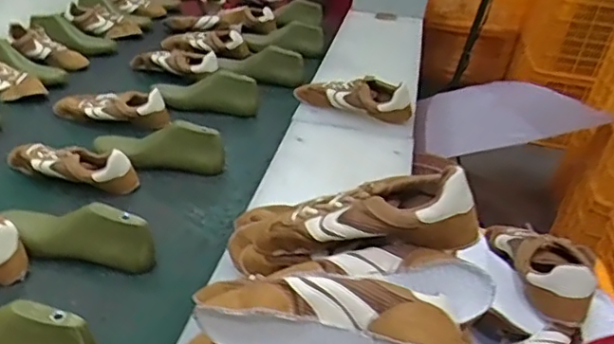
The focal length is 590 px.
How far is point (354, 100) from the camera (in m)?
1.222
